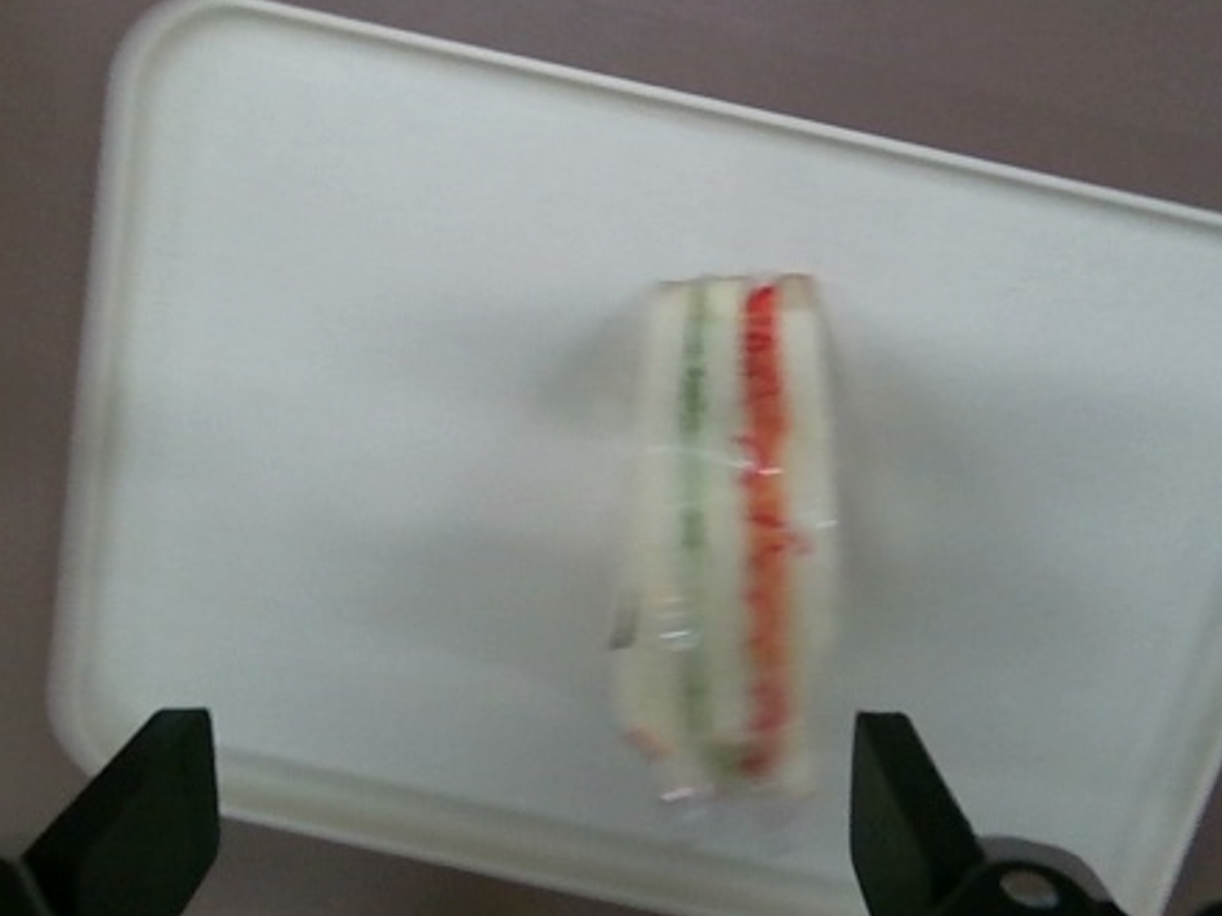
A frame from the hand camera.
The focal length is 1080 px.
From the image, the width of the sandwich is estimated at 5.8 centimetres.
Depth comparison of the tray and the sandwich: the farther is the tray.
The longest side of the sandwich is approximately 14.5 centimetres.
